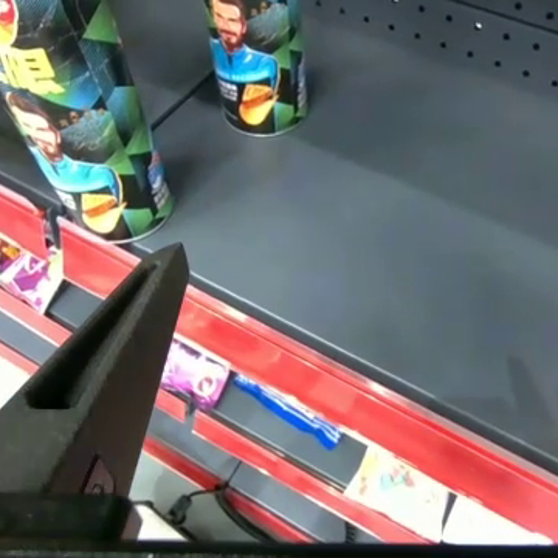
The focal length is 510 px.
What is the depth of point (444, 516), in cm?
62.8
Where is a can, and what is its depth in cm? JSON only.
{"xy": [44, 45], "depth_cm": 21.4}
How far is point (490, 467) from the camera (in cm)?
27.1
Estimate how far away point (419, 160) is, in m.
0.378
